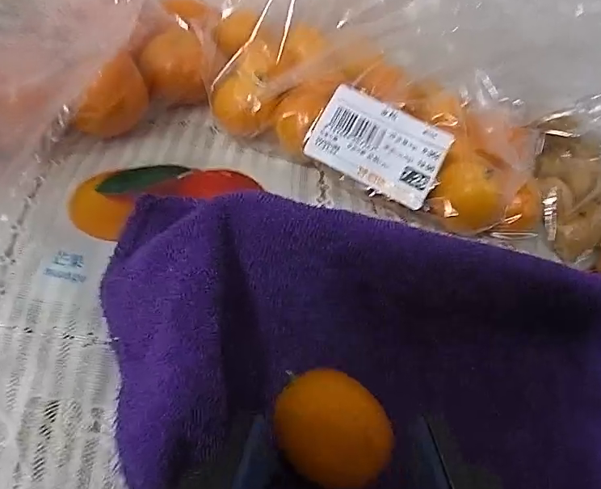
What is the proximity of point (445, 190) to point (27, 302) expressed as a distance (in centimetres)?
17.7

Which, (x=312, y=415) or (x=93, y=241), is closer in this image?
(x=312, y=415)

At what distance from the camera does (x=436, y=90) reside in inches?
8.84

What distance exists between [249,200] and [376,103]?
0.091 metres

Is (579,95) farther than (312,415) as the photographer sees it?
Yes

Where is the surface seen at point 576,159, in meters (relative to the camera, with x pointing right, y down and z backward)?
(0.145, -0.049, -0.233)

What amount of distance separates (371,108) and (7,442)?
0.197 meters

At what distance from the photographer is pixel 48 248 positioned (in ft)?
0.583

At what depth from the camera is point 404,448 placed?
0.152 m

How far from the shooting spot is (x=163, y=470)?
0.350 ft

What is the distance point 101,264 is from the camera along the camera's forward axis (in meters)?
0.179

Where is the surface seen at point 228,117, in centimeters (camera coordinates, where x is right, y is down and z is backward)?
(-3.4, -5.9, -22.6)

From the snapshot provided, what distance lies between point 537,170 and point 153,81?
0.197 metres

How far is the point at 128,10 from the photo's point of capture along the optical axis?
0.659ft

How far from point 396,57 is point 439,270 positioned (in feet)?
0.364

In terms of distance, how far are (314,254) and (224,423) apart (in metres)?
0.063

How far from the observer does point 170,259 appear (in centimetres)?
14.7

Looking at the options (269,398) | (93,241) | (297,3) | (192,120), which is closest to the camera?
(269,398)

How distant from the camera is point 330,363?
0.165m

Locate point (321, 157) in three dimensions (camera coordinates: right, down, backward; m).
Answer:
(0.009, -0.039, -0.218)

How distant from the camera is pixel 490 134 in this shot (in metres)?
0.223

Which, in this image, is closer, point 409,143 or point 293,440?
point 293,440

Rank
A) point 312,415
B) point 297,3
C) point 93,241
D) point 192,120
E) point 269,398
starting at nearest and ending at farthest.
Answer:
1. point 312,415
2. point 269,398
3. point 93,241
4. point 297,3
5. point 192,120
